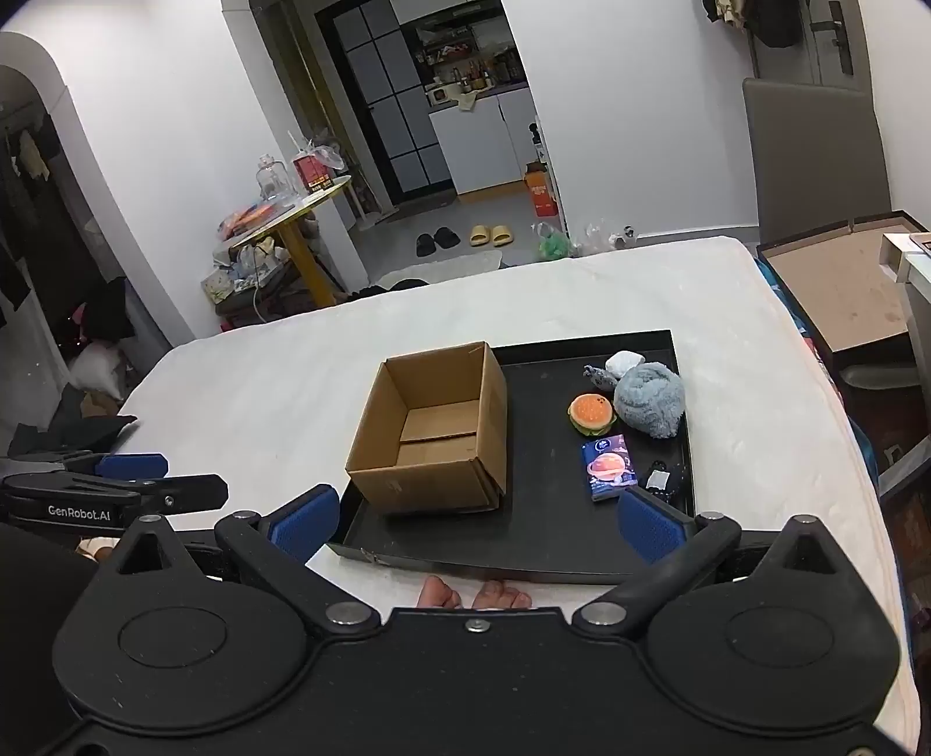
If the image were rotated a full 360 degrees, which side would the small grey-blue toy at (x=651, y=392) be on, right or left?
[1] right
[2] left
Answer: 1
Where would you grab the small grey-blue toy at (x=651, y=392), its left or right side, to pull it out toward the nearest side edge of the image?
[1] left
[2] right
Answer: 2
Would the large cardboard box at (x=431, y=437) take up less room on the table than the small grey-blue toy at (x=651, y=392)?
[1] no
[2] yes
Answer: 1
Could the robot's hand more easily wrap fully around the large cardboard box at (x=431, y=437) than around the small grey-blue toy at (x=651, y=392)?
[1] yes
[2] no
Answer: 2
